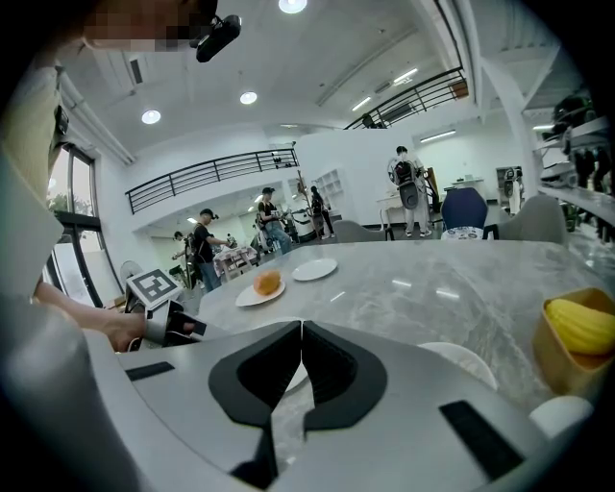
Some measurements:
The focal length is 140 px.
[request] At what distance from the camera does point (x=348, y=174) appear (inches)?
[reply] 138.0 in
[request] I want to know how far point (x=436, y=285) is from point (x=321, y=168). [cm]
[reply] 464.4 cm
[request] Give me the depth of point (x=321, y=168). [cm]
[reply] 404.7 cm
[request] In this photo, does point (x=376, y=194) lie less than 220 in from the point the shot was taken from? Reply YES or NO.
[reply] YES
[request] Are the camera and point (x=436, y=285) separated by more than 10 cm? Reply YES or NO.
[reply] YES
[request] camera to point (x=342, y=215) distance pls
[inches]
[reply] 156.5 in
